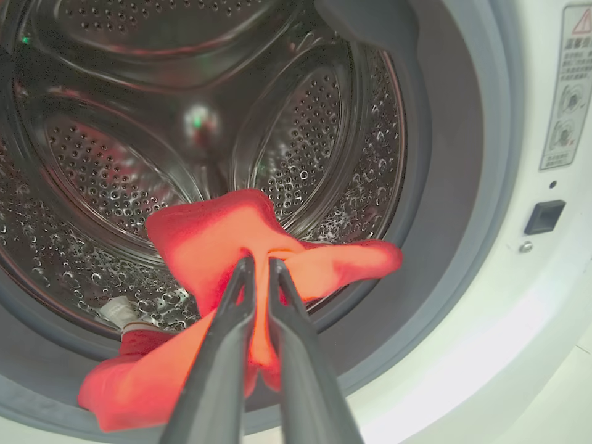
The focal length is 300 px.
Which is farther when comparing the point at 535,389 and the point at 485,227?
the point at 535,389

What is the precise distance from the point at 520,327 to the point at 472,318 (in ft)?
0.126

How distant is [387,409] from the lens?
0.773 ft

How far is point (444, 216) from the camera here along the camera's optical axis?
0.552ft

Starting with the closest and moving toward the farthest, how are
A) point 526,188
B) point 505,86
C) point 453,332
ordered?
point 505,86, point 526,188, point 453,332

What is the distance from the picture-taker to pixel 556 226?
17.7cm

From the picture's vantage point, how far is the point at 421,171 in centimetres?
17.4

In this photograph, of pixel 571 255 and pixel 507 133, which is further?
pixel 571 255

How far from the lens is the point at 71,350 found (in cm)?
19.6

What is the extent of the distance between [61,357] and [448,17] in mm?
277

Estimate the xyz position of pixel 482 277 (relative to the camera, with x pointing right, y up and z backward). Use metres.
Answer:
(0.108, -0.032, -0.186)

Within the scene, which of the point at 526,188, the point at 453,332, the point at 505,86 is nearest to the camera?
the point at 505,86

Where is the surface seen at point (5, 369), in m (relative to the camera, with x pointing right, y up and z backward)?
(-0.160, -0.082, -0.149)

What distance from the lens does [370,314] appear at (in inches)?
8.22

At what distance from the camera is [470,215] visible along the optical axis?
0.511 ft

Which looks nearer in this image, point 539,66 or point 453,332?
point 539,66

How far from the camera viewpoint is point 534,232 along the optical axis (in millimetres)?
175

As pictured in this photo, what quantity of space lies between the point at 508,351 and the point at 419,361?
0.062m

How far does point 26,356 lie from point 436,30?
0.271 meters

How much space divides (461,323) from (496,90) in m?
0.146

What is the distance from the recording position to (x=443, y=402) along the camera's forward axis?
235 millimetres

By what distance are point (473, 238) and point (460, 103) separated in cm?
6.8

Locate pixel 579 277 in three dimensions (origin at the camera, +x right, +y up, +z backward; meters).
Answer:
(0.168, -0.033, -0.191)
